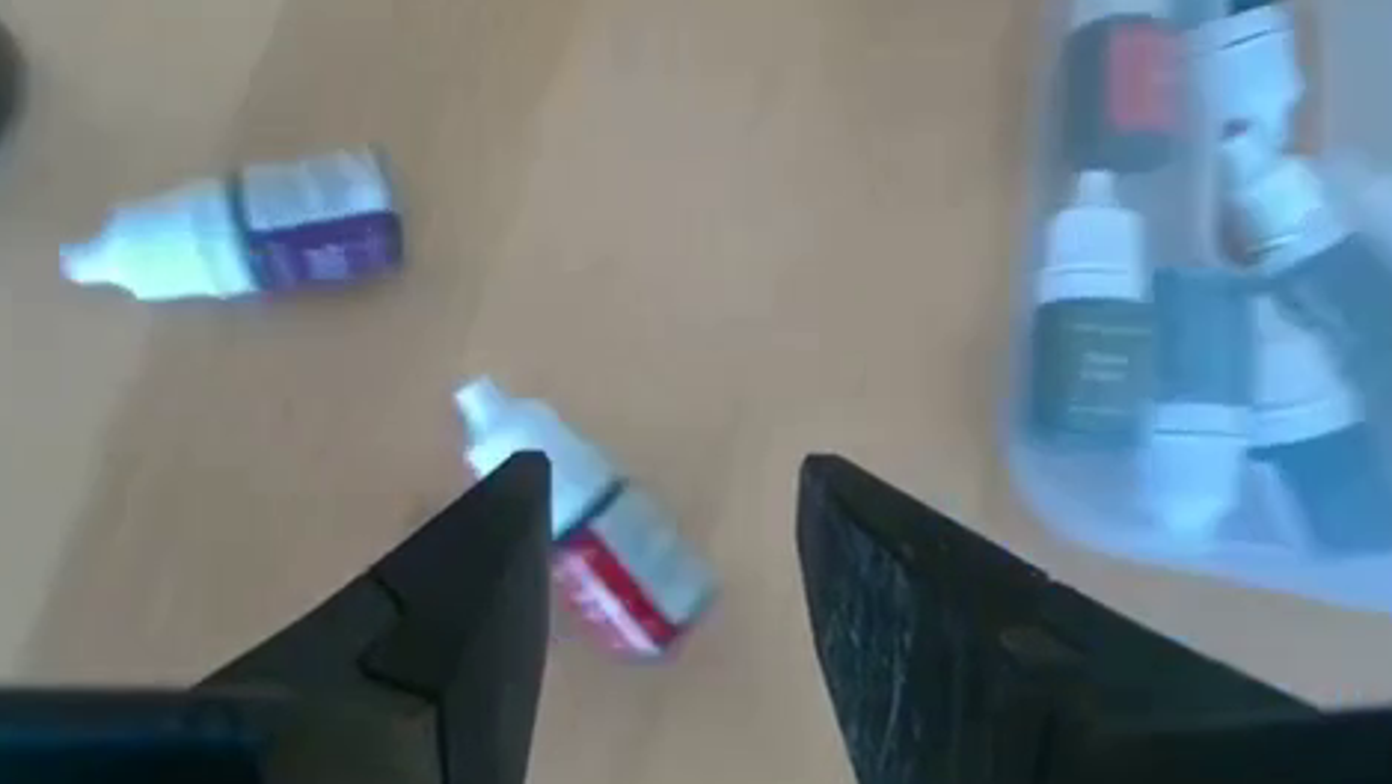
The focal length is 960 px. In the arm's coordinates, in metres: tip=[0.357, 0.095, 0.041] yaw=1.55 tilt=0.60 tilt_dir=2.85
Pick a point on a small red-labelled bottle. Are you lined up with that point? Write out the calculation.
Small red-labelled bottle: at (624, 565)
Spot straight below the gripper: (612, 540)
Error right in the image ≈ 0.002 m
Error up in the image ≈ -0.004 m
Image right, in the arm's axes = (cos(yaw), sin(yaw)) = (cos(1.55), sin(1.55)) = (0.021, 1.000)
Image up, in the arm's axes = (-sin(yaw), cos(yaw)) = (-1.000, 0.021)
Move = error right × image right + error up × image up = 0.002 × (0.021, 1.000) + (-0.004) × (-1.000, 0.021) = (0.004, 0.002) m
Goal = tip + move = (0.357, 0.095) + (0.004, 0.002) = (0.361, 0.097) m
Distance to move = √(0.004² + 0.002²) = 0.004 m
Lined up (within 0.02 m)? 0.004 < 0.02, so yes
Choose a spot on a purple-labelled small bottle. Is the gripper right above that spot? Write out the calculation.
Purple-labelled small bottle: at (289, 227)
Spot straight below the gripper: (612, 540)
Error right in the image ≈ -0.048 m
Error up in the image ≈ 0.043 m
Image right, in the arm's axes = (cos(yaw), sin(yaw)) = (cos(1.55), sin(1.55)) = (0.021, 1.000)
Image up, in the arm's axes = (-sin(yaw), cos(yaw)) = (-1.000, 0.021)
Move = error right × image right + error up × image up = -0.048 × (0.021, 1.000) + 0.043 × (-1.000, 0.021) = (-0.044, -0.047) m
Goal = tip + move = (0.357, 0.095) + (-0.044, -0.047) = (0.313, 0.048) m
Distance to move = √((-0.044)² + (-0.047)²) = 0.064 m
Lined up (within 0.02 m)? 0.064 ≥ 0.02, so no
